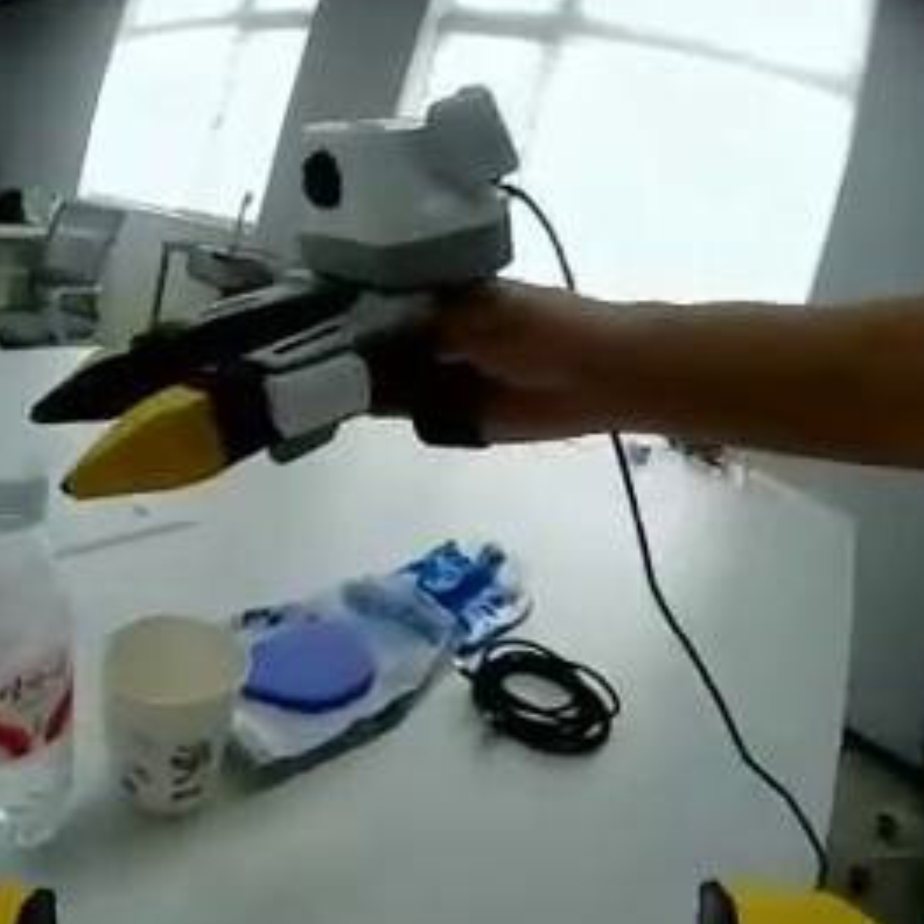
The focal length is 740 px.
In a left-right flipped copy of this picture, which side would the paper cup be on relative to the bottle @ (1,666), right or left?
A: right
B: left
B: left
Would it be false to say the paper cup is to the left of the bottle @ (1,666) from the camera's view?
A: yes
B: no
A: yes
